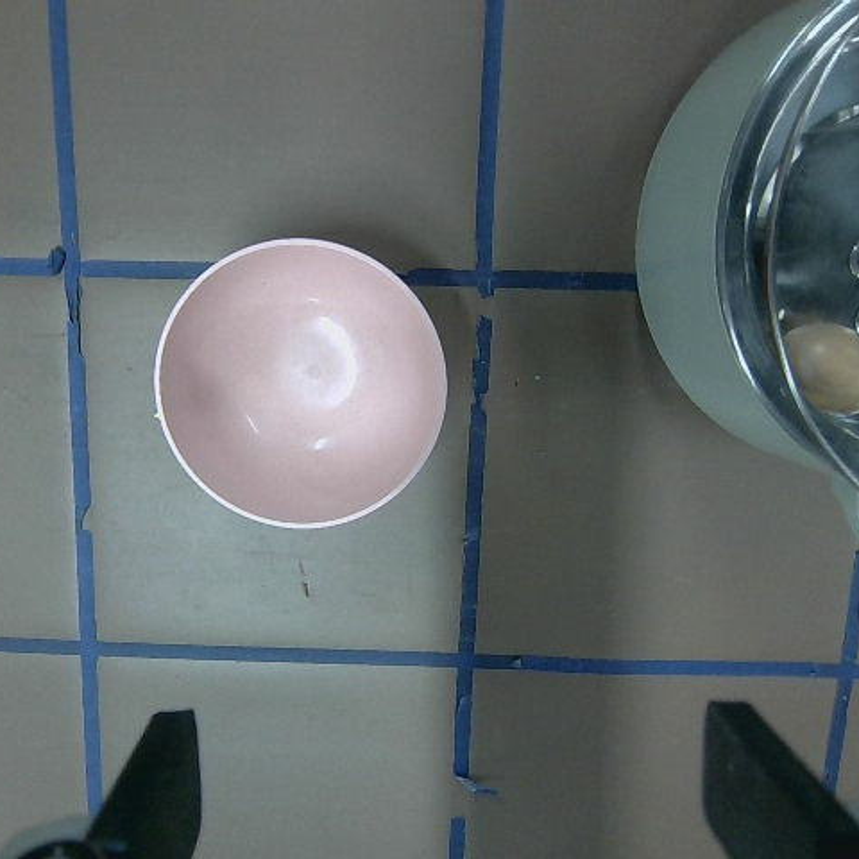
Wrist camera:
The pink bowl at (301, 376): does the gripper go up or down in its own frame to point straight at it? Up.
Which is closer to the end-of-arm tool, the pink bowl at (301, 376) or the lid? The pink bowl.
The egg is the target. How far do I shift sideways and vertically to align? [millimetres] Right 220 mm, up 58 mm.
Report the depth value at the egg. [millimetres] 416 mm.
